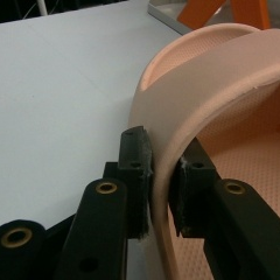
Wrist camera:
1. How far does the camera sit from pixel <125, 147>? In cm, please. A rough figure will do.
9 centimetres.
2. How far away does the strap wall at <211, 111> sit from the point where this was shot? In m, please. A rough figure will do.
0.08 metres.
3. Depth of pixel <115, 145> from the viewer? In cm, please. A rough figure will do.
18 centimetres.
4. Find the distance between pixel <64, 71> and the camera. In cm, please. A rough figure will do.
25 centimetres.
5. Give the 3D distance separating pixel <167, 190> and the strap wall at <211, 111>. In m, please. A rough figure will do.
0.03 metres.
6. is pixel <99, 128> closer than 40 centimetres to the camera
Yes.
